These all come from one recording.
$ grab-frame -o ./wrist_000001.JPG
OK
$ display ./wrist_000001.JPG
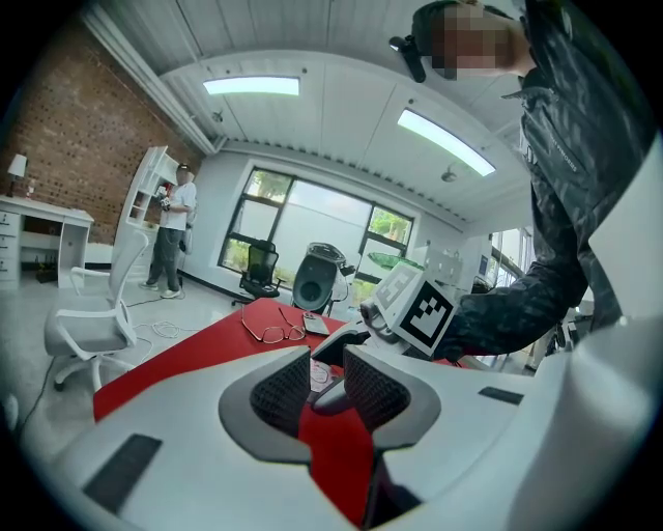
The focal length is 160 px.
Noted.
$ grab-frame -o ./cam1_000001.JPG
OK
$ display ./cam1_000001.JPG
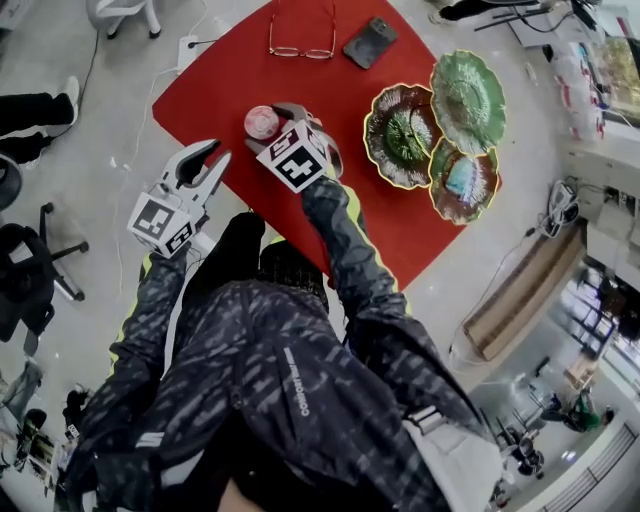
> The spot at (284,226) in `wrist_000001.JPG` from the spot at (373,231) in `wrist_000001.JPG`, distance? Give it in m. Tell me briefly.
Somewhere around 1.80 m.
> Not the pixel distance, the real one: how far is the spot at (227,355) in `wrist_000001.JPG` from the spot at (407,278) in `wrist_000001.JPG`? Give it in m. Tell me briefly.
Straight line: 0.31 m.
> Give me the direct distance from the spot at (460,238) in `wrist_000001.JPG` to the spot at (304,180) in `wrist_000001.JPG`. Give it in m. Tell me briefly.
Straight line: 3.67 m.
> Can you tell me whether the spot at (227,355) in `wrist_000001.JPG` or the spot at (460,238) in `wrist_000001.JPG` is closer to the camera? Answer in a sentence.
Pretty sure it's the spot at (227,355) in `wrist_000001.JPG`.
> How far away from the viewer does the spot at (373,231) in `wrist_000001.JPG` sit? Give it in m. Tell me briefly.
Roughly 3.10 m from the viewpoint.
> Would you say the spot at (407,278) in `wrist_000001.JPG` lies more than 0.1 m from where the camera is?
Yes.
